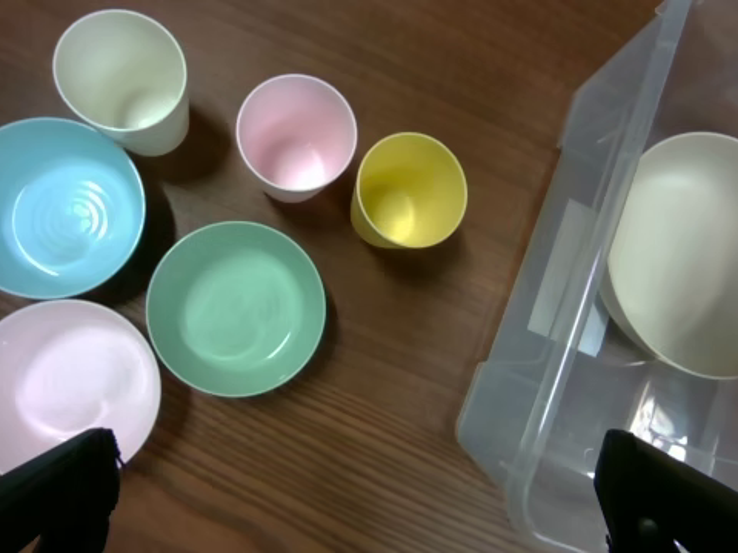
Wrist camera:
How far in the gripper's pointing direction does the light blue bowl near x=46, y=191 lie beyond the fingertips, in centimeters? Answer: 28.0cm.
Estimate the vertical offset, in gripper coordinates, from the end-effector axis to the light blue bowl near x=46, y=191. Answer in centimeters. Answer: Down 3.0cm.
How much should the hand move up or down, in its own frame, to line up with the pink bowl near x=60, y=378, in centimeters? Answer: Down 14.8cm.
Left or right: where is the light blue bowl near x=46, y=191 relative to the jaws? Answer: Left.
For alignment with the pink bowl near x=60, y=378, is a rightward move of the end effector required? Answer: No.
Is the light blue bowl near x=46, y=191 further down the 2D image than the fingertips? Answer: No.
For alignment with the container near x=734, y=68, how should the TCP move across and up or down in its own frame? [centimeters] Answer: Right 28.5cm / up 5.0cm.
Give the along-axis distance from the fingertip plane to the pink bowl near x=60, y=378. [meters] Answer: 0.214m.
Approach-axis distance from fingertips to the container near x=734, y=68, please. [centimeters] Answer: 33.8cm.
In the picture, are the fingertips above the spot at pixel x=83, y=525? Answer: Yes.
